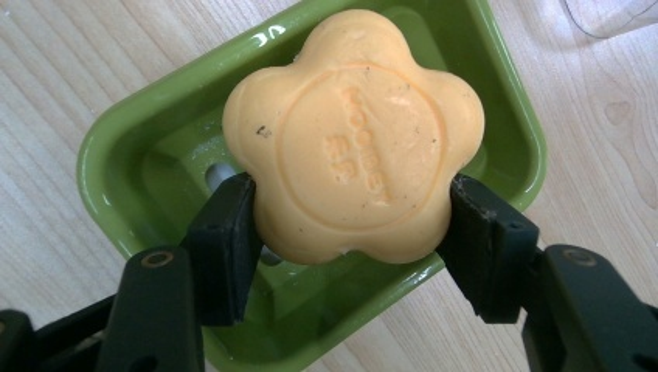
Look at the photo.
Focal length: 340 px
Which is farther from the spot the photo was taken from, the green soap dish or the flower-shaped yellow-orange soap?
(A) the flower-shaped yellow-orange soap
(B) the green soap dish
B
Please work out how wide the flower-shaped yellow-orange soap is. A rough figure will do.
5 cm.
